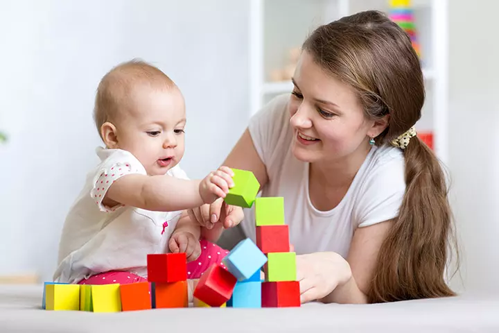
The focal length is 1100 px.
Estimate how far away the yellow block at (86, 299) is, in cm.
158.2
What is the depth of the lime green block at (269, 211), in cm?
155.4
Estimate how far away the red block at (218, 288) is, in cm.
152.5
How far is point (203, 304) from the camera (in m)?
1.570
